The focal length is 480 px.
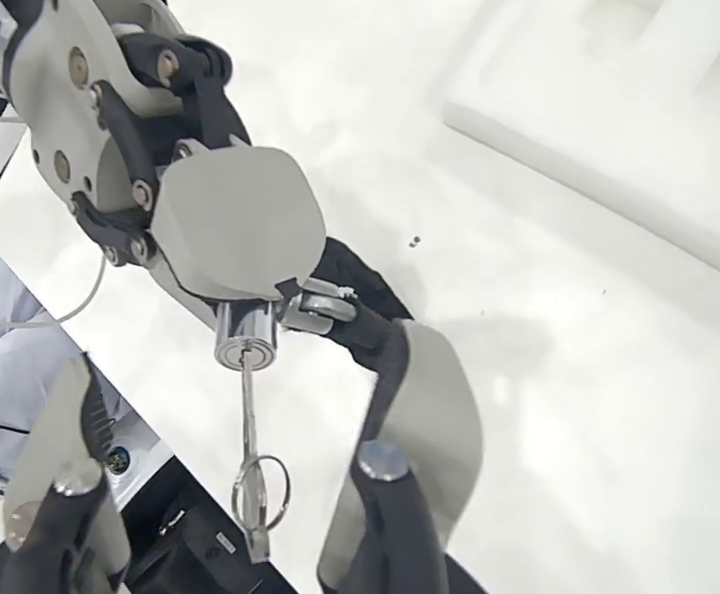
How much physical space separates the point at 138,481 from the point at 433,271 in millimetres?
612

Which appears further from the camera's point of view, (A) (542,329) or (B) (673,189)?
(A) (542,329)

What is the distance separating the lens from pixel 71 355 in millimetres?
596

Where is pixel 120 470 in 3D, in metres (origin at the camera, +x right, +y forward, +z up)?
(-0.396, 0.708, -0.288)

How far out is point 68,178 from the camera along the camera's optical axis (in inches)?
6.64

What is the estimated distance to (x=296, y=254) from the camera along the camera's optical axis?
0.15 m

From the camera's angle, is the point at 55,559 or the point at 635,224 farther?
the point at 635,224

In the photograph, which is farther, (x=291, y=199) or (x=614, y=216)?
(x=614, y=216)

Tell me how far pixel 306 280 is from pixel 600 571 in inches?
13.28

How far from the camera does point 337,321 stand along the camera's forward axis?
16.7 centimetres

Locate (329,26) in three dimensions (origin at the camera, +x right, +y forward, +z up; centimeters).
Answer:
(-2.9, 45.3, 24.2)

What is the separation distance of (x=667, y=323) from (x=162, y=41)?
1.205ft

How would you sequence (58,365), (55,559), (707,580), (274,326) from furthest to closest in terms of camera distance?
(58,365), (707,580), (274,326), (55,559)

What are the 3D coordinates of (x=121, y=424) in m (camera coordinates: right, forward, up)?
(-0.403, 0.732, -0.214)

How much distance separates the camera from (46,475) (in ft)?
0.26

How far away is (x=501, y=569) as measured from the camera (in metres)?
0.37

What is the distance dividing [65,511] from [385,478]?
56mm

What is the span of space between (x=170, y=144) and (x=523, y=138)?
0.955 ft

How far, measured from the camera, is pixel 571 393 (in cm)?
37.8

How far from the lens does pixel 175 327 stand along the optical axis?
1.490 ft

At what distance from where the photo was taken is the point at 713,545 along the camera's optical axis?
345mm

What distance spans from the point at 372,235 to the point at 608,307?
0.595 ft

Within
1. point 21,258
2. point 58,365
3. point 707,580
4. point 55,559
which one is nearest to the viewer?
point 55,559
